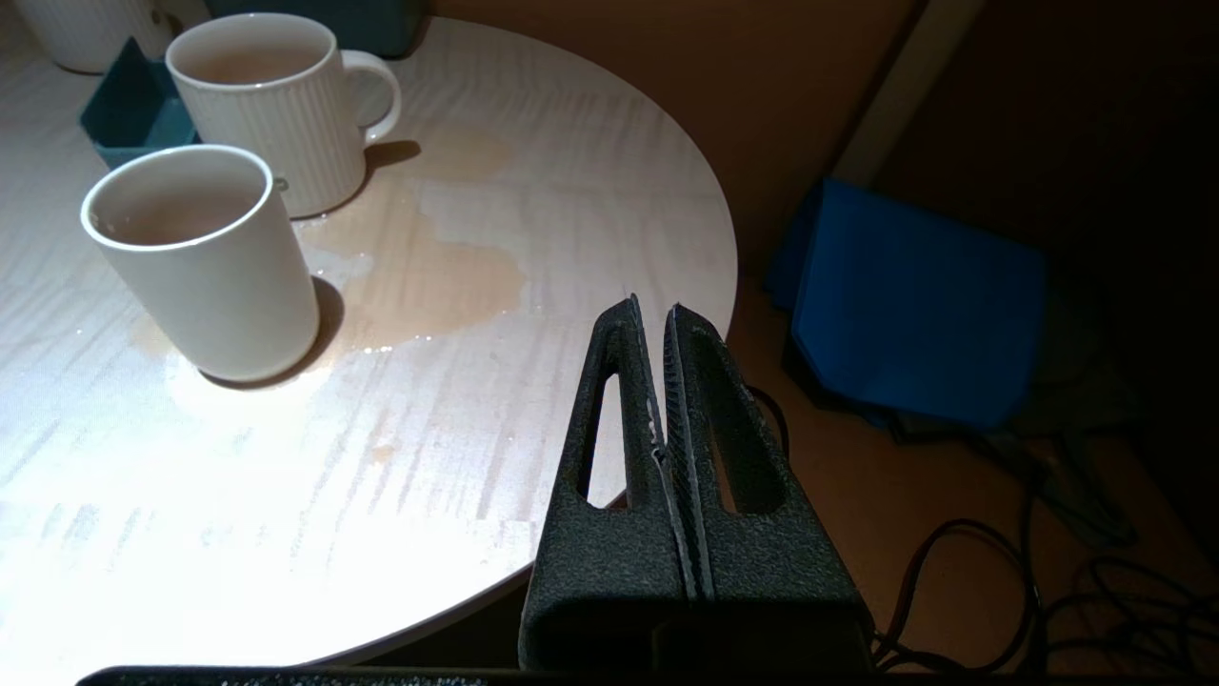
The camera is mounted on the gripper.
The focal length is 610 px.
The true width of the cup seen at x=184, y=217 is 3.0 inches.
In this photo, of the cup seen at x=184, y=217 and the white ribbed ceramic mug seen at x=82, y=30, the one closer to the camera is the cup.
